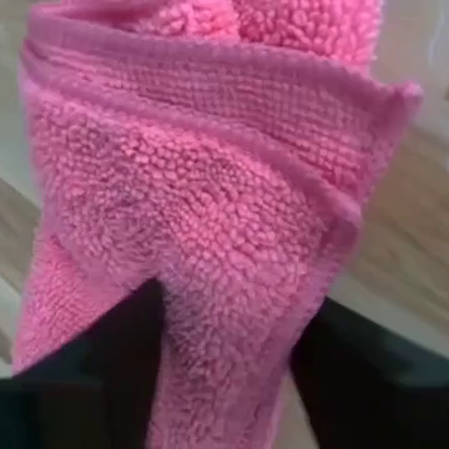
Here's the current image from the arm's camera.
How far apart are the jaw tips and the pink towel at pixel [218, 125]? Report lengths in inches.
about 1.8 in

